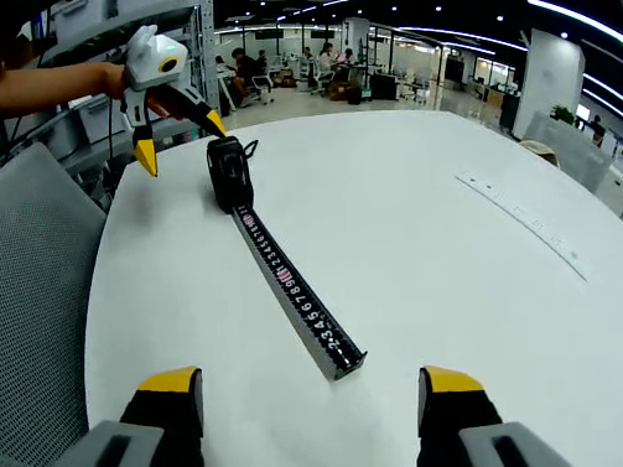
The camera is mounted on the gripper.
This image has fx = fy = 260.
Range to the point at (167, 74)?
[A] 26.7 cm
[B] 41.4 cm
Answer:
A
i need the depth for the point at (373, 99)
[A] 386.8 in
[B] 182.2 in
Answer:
B
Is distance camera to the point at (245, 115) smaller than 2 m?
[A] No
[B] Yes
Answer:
A
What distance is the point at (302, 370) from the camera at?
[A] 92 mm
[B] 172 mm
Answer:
B
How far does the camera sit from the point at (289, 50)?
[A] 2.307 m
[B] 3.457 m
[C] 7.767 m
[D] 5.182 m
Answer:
D
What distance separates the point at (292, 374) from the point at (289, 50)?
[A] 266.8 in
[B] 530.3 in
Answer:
A
